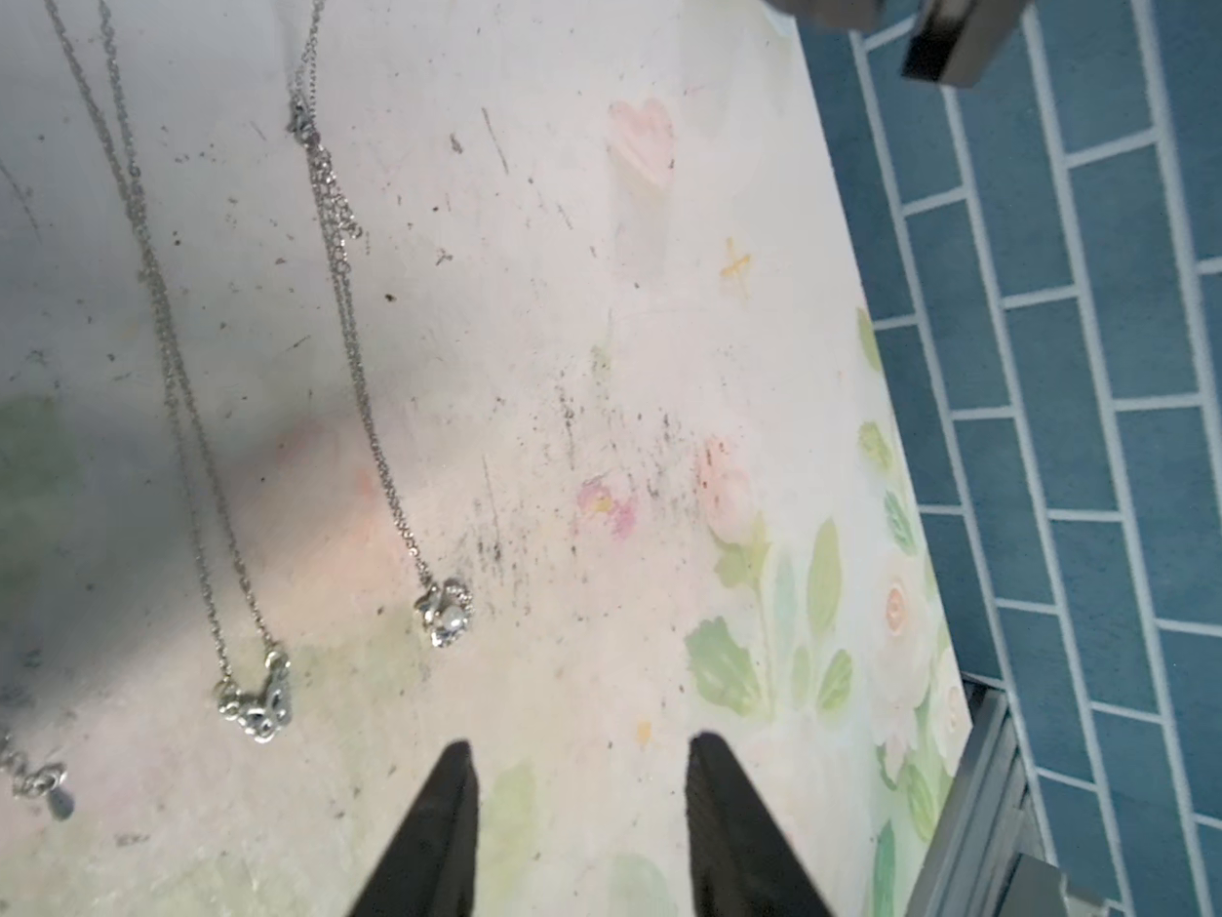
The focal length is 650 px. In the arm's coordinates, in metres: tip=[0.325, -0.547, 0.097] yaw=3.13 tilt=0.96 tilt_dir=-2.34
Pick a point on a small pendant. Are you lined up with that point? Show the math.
Small pendant: at (446, 602)
Going straight down, the gripper lands at: (345, 655)
Offset right in the image ≈ 0.025 m
Offset up in the image ≈ 0.008 m
Image right, in the arm's axes = (cos(yaw), sin(yaw)) = (cos(3.13), sin(3.13)) = (-1.000, 0.012)
Image up, in the arm's axes = (-sin(yaw), cos(yaw)) = (-0.012, -1.000)
Move = offset right * image right + offset up * image up = 0.025 * (-1.000, 0.012) + 0.008 * (-0.012, -1.000) = (-0.025, -0.008) m
New position = tip + move = (0.325, -0.547) + (-0.025, -0.008) = (0.300, -0.555) m
Distance to move = sqrt((-0.025)^2 + (-0.008)^2) = 0.026 m
Lined up (within 0.02 m)? 0.026 >= 0.02, so no
